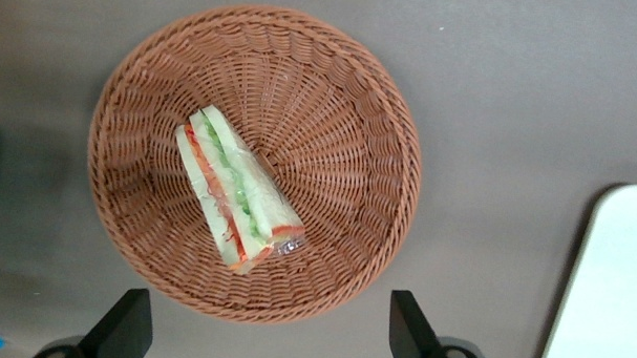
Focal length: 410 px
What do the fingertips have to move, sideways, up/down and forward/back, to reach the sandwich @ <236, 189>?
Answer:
Left 4.0 cm; up 0.6 cm; forward 16.2 cm
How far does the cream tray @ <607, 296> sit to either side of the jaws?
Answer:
Right 34.2 cm
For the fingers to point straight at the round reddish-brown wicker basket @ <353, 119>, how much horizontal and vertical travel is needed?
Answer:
Right 6.0 cm; up 5.8 cm
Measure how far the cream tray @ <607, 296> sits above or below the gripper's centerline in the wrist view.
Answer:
Down 13.5 cm
